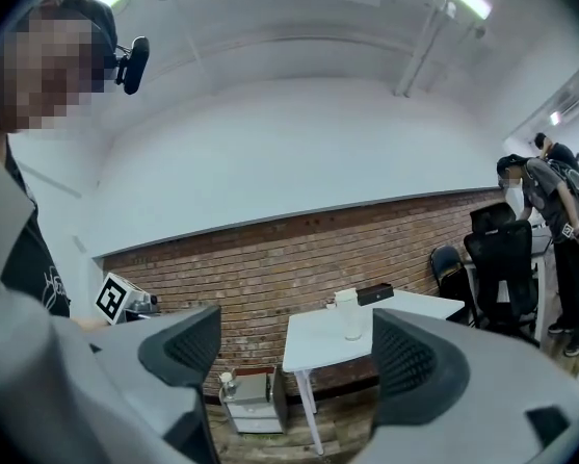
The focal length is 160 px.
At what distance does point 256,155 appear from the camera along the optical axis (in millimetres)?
1122

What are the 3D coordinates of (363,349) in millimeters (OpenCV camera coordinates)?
(246, 398, 428)

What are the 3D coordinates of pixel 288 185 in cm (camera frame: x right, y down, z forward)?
(-0.8, -32.1, 105.5)

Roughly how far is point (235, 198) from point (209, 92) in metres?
1.542

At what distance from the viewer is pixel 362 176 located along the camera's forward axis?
1.056 meters

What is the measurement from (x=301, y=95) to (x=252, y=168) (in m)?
1.022

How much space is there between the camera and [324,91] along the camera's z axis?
4.271 ft

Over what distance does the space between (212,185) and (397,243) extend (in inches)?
58.41

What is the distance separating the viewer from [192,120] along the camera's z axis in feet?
4.123

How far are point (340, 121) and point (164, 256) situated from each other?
193.2 centimetres

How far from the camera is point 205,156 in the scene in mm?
1143

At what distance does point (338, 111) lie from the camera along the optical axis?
4.014 ft

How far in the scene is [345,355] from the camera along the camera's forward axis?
0.422m

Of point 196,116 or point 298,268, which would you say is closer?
point 298,268

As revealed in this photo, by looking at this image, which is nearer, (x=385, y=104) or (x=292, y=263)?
(x=292, y=263)

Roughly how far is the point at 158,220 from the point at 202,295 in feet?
2.250

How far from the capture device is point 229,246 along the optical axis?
1.119 meters

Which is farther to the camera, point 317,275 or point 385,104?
point 385,104

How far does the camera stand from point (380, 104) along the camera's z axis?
4.127ft

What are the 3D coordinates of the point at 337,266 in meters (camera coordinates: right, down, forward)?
(0.334, 0.246, 1.055)

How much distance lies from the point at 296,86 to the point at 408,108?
131.4cm
